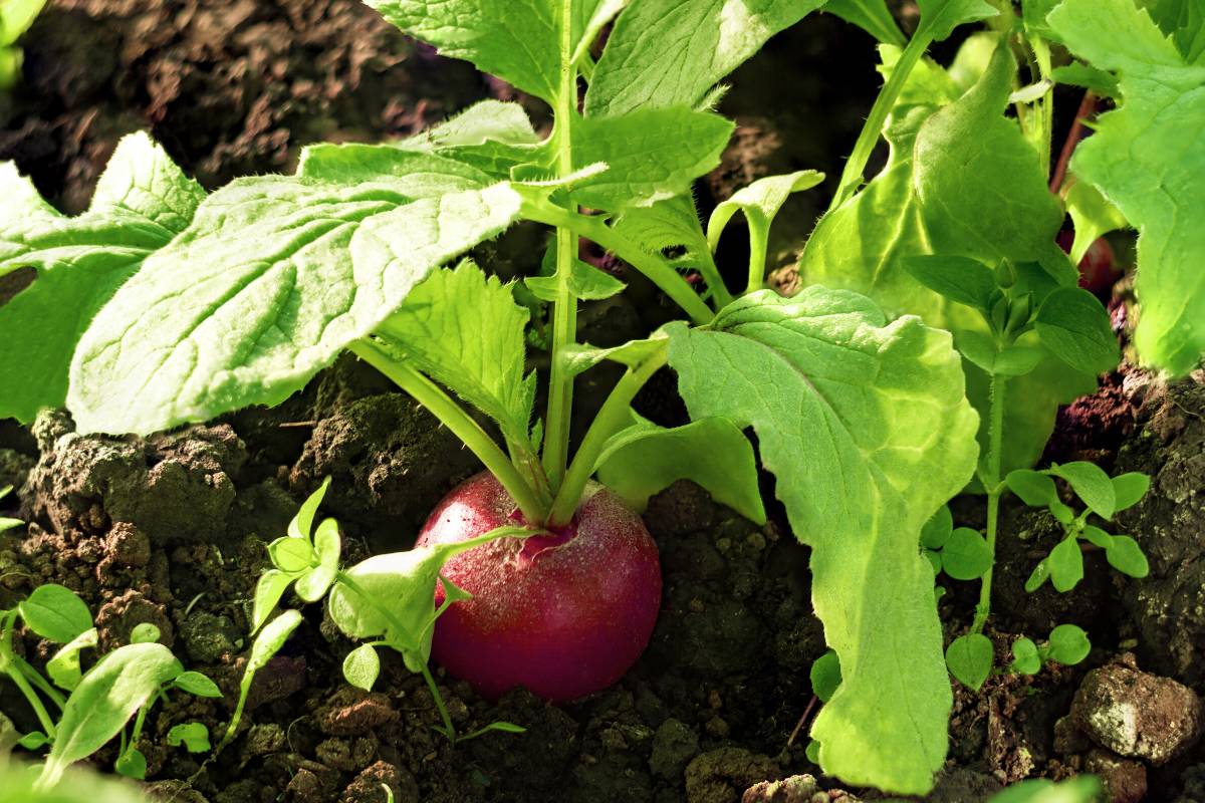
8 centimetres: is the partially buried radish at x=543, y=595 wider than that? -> Nope
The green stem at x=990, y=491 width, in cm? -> 0.2 centimetres
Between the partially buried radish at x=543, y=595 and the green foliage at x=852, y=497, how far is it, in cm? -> 5.5 centimetres
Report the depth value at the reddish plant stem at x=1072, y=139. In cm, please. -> 33.0 centimetres
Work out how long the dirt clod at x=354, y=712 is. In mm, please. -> 12 millimetres
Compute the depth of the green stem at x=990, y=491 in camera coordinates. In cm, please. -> 28.9 centimetres
